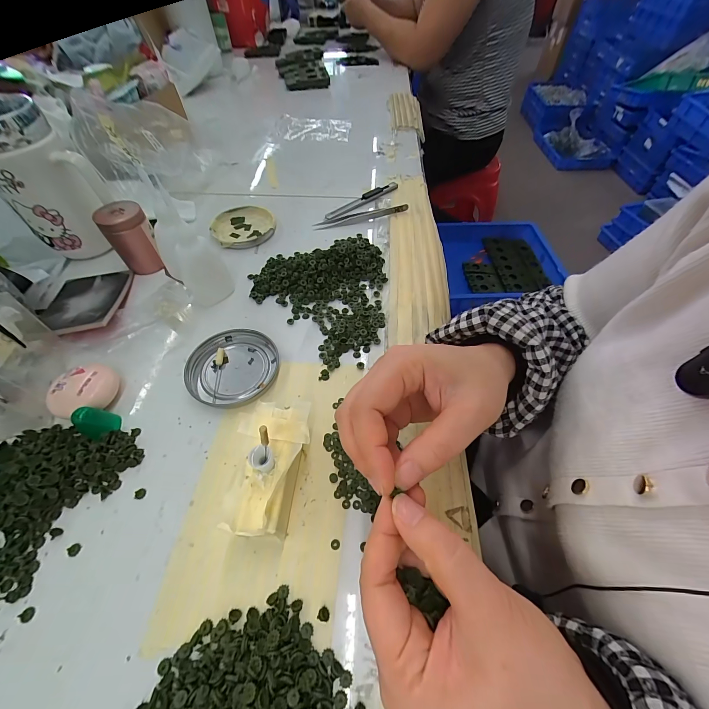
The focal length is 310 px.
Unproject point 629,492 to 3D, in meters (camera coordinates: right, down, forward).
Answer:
(0.154, 0.077, 0.173)

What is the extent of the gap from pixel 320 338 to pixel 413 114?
0.632 meters

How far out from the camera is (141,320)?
0.309m

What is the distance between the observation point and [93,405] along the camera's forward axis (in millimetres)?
246

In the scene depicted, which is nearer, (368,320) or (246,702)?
(246,702)

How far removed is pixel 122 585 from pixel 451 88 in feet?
4.085

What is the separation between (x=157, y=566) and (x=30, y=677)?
0.236 ft

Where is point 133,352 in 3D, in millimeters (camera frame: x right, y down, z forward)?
(-205, -2, 288)

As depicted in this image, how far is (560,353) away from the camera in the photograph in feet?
0.879

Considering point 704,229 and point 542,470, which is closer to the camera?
point 704,229

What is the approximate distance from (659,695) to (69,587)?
0.307m

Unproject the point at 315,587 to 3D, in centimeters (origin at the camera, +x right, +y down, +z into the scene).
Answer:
(-2.4, 14.4, 19.1)

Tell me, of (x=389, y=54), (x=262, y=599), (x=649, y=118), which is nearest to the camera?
(x=262, y=599)

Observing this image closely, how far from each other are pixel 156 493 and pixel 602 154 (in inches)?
116.38

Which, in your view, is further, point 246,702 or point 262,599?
point 262,599

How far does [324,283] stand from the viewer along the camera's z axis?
33.6 cm

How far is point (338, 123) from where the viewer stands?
23.41 inches

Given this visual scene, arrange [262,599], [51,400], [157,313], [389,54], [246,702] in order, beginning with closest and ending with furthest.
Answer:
[246,702]
[262,599]
[51,400]
[157,313]
[389,54]

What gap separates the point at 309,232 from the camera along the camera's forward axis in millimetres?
411

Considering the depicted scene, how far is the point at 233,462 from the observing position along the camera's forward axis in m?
0.235

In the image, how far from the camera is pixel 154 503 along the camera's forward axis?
0.219 m

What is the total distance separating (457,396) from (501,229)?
114.1cm

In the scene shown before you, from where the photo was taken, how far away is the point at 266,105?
2.539 ft
